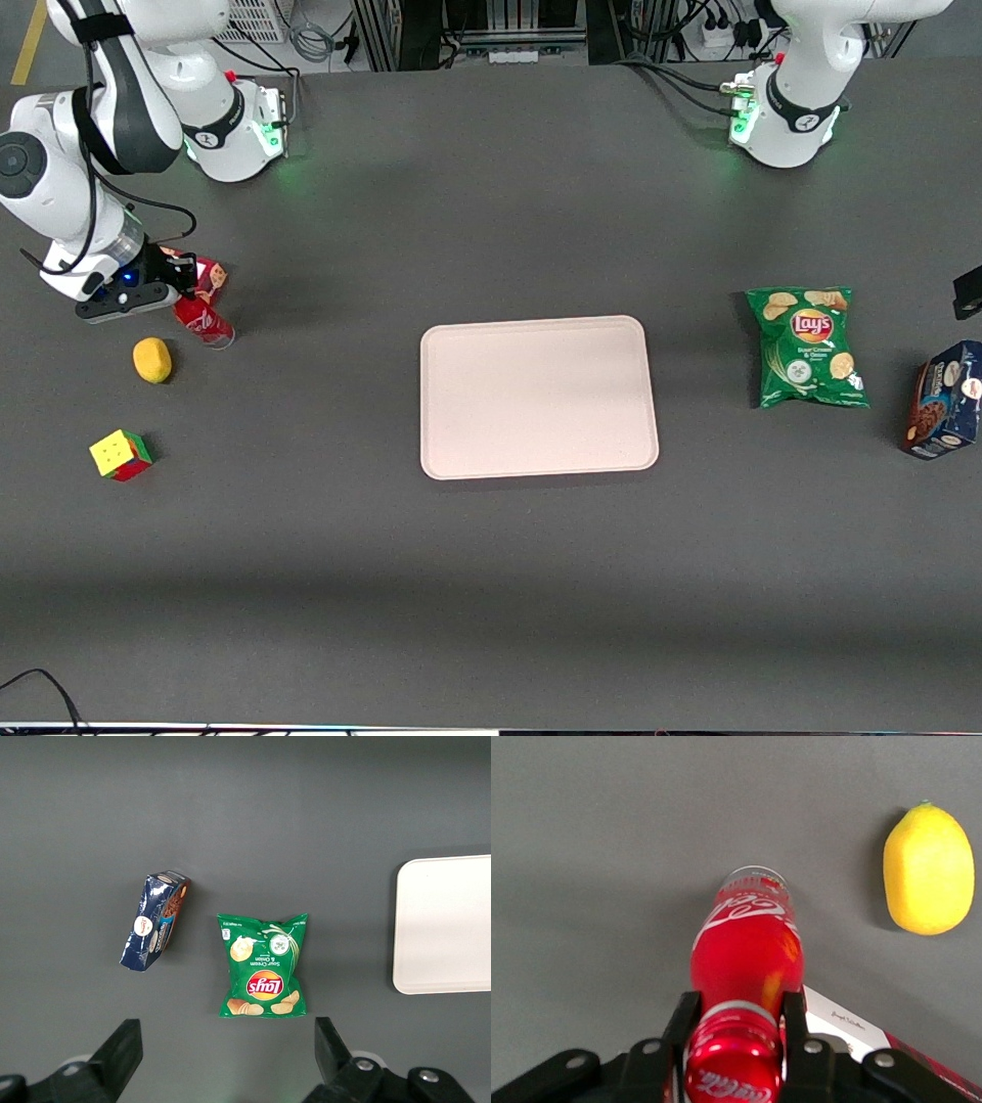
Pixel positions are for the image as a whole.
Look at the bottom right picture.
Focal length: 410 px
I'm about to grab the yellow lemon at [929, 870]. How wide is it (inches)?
2 in
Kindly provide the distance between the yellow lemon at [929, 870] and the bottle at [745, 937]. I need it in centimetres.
13 cm
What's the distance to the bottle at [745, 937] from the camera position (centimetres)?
17 cm
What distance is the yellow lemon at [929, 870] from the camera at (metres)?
0.24 m
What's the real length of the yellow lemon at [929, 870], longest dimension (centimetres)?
8 cm
